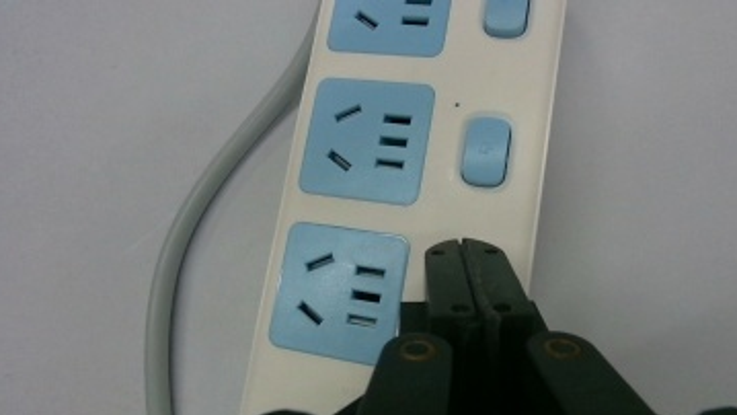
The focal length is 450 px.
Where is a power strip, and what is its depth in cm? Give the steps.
Pixel: (417, 159)
Edges: (284, 190), (534, 234)
Apparent size = sqrt((534 - 284)**2 + (234 - 190)**2) = 254 px
Actual size ~ 6.9 cm
Depth = focal length * actual size / apparent size = 450 * 6.9 / 254 = 12.2 cm
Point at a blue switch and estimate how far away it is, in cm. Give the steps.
Pixel: (487, 140)
Edges: (481, 186), (491, 117)
Apparent size = sqrt((491 - 481)**2 + (186 - 117)**2) = 70 px
Actual size ~ 1.8 cm
Depth = focal length * actual size / apparent size = 450 * 1.8 / 70 = 11.6 cm
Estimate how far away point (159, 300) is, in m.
0.154
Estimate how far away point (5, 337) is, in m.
0.166
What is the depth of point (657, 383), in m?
0.128
